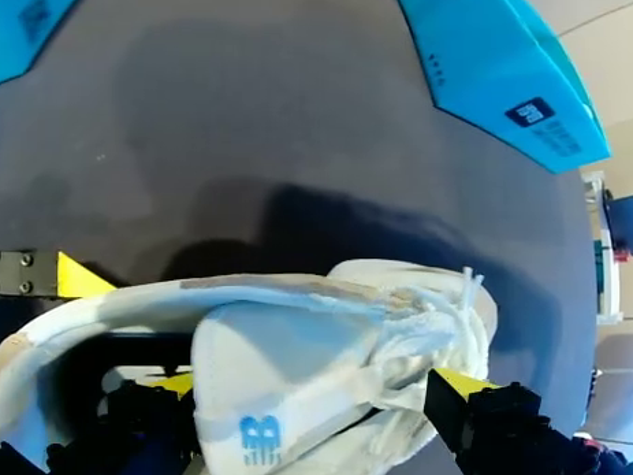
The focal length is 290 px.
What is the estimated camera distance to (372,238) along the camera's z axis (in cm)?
21.1

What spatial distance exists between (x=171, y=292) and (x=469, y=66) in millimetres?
308

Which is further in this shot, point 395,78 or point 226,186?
point 395,78

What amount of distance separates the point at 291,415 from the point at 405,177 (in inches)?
8.18

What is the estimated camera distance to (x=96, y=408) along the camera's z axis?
0.087m

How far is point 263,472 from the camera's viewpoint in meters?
0.068

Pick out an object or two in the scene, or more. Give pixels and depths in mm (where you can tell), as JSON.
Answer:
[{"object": "raised tongue", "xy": [264, 394], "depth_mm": 74}, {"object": "laces", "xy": [442, 314]}]

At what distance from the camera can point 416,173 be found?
9.49 inches

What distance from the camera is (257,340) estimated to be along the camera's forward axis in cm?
7.7

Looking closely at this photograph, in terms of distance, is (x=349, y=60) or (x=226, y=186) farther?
(x=349, y=60)

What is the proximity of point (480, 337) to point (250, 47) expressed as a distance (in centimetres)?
26.3

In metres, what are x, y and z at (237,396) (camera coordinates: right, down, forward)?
(-0.023, 0.044, 0.070)

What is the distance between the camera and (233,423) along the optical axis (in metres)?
0.067

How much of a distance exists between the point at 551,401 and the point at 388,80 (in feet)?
1.847

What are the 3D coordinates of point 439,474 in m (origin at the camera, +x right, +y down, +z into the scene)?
(0.128, 0.241, 0.202)

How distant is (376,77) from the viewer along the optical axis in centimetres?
24.7

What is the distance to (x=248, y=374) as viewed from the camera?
0.240 ft
